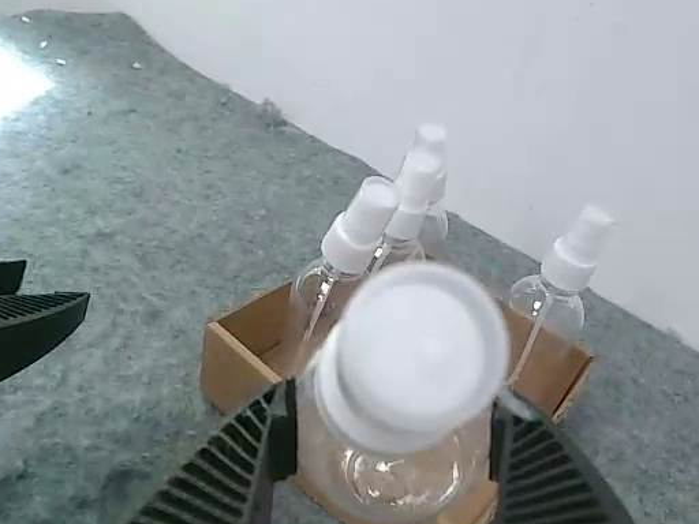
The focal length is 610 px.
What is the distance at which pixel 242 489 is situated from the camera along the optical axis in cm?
9.7

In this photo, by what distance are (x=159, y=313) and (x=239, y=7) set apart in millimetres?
400

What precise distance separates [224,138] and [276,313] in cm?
27.5

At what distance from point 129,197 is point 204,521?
463 millimetres

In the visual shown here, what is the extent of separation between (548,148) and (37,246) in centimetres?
41.5

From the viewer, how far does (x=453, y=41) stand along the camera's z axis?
55.1 centimetres

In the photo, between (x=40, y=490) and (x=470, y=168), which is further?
(x=470, y=168)

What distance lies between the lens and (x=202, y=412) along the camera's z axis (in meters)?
0.347

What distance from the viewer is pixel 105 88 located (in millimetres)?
637

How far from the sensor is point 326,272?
299 millimetres

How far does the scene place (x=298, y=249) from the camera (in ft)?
1.670

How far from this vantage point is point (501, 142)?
1.849 ft

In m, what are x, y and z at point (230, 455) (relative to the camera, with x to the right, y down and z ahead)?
(-0.020, 0.033, 0.105)

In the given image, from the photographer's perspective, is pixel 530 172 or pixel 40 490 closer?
pixel 40 490

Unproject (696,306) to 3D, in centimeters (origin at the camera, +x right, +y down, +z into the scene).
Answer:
(30.3, 3.9, 52.3)

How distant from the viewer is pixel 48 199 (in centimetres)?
49.0

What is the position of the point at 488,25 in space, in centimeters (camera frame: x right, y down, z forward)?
(11.8, -20.2, 52.7)

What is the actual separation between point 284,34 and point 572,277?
1.493 ft

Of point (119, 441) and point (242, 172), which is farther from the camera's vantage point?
point (242, 172)

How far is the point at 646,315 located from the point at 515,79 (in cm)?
24.4

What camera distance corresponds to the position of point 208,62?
2.362ft
